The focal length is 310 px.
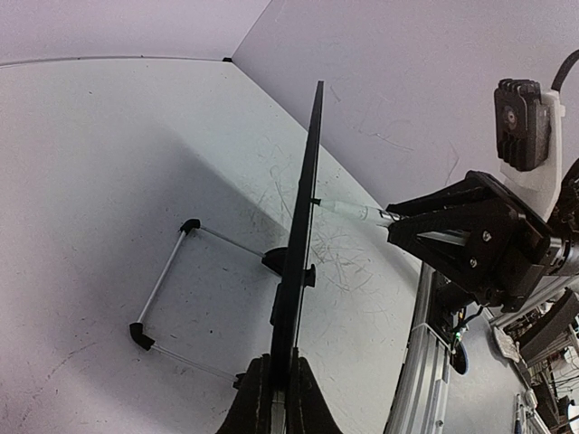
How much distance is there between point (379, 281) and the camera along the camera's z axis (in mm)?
507

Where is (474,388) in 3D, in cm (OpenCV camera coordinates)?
(38.8, 35.7, 46.6)

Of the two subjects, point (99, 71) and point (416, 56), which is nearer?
point (99, 71)

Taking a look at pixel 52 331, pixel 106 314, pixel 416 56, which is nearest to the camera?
pixel 52 331

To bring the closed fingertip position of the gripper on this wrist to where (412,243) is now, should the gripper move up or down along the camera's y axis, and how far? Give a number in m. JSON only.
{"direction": "up", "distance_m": 0.031}

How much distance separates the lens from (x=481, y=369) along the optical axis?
1.744 ft

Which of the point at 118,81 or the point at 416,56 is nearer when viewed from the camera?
the point at 118,81

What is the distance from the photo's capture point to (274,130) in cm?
63.8

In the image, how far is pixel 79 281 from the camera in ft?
0.732

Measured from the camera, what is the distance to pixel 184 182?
1.248 ft

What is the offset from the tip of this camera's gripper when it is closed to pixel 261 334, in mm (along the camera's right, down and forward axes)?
(-21, 77, 212)

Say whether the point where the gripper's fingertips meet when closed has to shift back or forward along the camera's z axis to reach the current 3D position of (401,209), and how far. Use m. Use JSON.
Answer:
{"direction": "forward", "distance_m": 0.101}

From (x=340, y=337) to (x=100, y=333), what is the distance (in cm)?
28.2

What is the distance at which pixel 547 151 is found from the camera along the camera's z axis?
139mm

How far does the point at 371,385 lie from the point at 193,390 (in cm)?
23.4

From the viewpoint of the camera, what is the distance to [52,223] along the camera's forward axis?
236mm

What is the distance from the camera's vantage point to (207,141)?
0.471 m

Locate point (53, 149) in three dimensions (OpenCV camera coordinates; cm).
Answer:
(-26.1, -7.0, 28.1)

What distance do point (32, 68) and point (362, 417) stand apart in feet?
2.157

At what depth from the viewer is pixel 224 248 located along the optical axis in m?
0.353

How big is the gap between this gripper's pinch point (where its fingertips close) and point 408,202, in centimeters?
14.3

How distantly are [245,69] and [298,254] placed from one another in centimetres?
85.0

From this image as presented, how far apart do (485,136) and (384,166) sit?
260mm

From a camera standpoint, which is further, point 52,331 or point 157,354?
point 157,354

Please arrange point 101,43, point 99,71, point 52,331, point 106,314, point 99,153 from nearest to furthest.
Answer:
point 52,331 < point 106,314 < point 99,153 < point 99,71 < point 101,43

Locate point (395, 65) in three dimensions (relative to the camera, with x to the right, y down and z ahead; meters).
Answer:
(0.268, -0.343, 0.637)

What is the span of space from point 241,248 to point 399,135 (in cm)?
50.9
